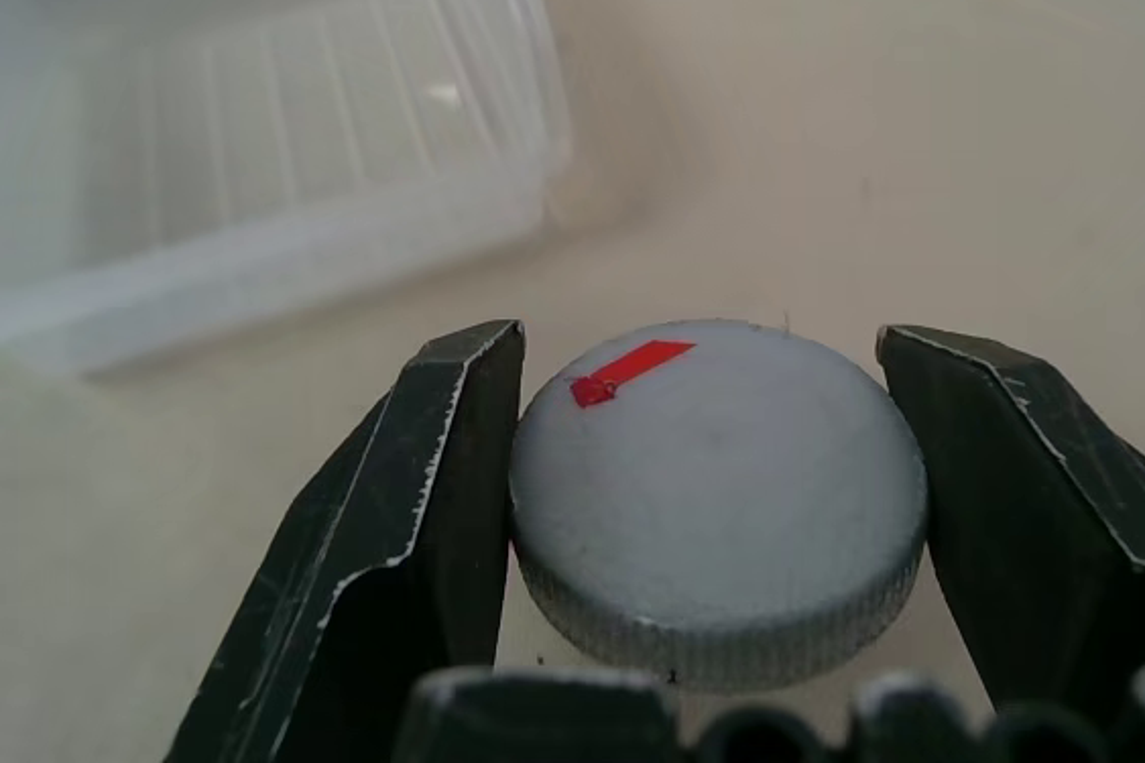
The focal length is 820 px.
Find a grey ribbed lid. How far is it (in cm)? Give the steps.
Pixel: (720, 507)
Endpoints: (515, 505), (924, 505)
Size in the image = 924 - 515 = 409 px
Actual size ~ 4.1 cm
Depth = focal length * actual size / size in the image = 820 * 4.1 / 409 = 8.2 cm
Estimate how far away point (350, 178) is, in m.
0.158
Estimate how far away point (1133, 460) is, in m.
0.066
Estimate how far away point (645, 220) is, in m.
0.149
